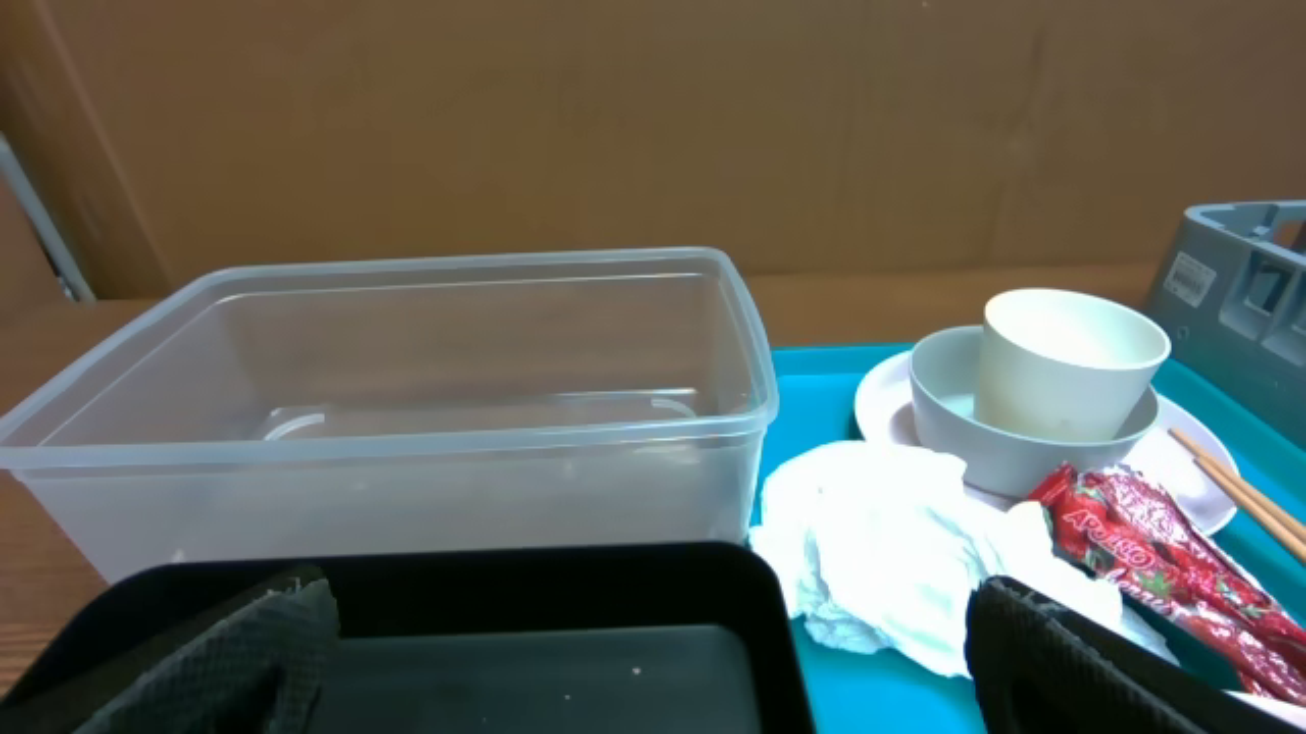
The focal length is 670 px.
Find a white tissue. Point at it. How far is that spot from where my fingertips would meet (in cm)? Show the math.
Where the fingertips would meet: at (648, 603), depth ≈ 9.5 cm
White tissue: at (882, 547), depth ≈ 27.1 cm
Ahead = object depth − fingertip depth = 27.1 − 9.5 = 17.6 cm
Right of the fingertips ≈ 9.4 cm
Down from the fingertips ≈ 3.9 cm
Total distance = √(ahead² + right² + down²) = √(17.6² + 9.4² + 3.9²) = 20.3 cm
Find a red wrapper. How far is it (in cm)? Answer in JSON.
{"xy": [1123, 529], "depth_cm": 27.1}
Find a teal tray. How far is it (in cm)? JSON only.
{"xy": [872, 692], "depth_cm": 25.6}
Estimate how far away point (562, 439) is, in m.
0.250
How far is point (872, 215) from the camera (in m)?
0.591
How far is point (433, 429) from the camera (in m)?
0.420
